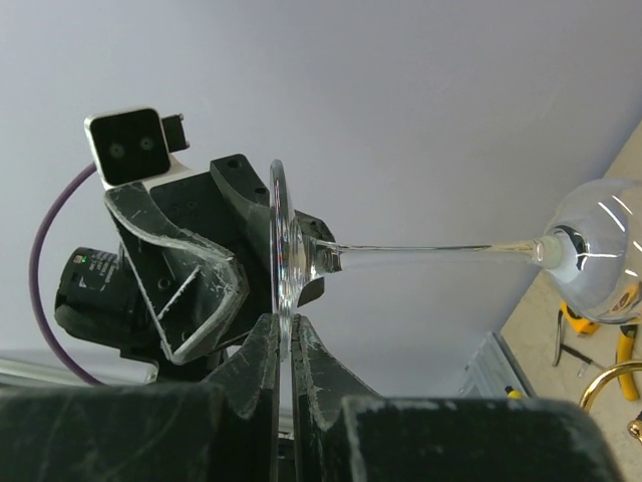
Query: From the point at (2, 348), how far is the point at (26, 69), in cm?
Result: ~53.3 centimetres
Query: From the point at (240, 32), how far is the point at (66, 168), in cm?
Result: ~31.9 centimetres
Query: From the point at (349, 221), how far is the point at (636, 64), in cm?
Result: ~41.8 centimetres
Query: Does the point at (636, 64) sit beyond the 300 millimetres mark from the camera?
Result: yes
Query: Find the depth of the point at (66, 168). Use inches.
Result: ~24.1 inches
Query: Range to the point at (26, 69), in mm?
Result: ~544 millimetres
